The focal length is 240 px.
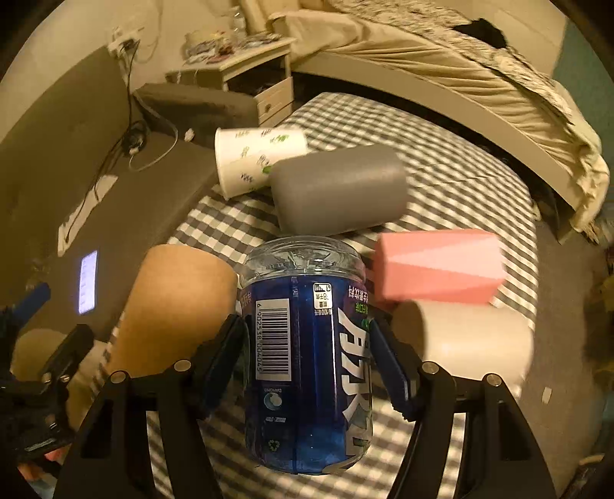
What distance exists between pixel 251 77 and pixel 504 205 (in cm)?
112.0

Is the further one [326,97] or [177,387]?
[326,97]

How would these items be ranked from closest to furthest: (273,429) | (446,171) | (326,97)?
(273,429) < (446,171) < (326,97)

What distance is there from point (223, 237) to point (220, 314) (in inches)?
3.89

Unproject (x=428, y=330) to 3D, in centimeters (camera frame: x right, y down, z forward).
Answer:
(6.3, 3.7, 10.7)

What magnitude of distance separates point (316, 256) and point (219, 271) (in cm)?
6.5

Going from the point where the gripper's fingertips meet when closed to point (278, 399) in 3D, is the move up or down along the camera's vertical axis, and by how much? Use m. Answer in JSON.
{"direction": "down", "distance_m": 0.019}

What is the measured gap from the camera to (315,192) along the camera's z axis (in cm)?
15.7

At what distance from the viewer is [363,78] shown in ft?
2.69

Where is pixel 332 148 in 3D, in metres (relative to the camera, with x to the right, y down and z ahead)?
(0.031, -0.130, 0.260)

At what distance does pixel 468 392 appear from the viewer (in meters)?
0.06

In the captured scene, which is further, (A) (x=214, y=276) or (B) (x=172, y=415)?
(A) (x=214, y=276)

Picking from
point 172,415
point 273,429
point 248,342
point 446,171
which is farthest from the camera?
point 446,171

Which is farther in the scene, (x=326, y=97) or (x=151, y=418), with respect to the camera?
(x=326, y=97)

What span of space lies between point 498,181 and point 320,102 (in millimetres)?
295

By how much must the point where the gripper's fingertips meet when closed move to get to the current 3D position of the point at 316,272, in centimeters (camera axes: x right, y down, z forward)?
(0.3, -3.0, -2.7)

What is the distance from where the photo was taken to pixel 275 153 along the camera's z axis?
0.19 m

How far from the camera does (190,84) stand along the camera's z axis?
0.64 meters

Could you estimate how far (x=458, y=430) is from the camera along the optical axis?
0.13 m

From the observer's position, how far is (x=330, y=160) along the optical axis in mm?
162

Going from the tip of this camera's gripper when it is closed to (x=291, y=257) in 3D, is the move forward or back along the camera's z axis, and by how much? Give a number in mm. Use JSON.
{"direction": "back", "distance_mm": 23}

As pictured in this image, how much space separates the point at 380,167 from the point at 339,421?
160 millimetres

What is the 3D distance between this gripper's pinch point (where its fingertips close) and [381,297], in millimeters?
56

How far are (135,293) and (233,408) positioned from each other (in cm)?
10.9

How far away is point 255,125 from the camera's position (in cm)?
52.8

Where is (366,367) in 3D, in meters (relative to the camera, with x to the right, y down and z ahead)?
(0.028, 0.050, 0.098)

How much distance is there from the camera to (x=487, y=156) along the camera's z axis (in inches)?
10.59
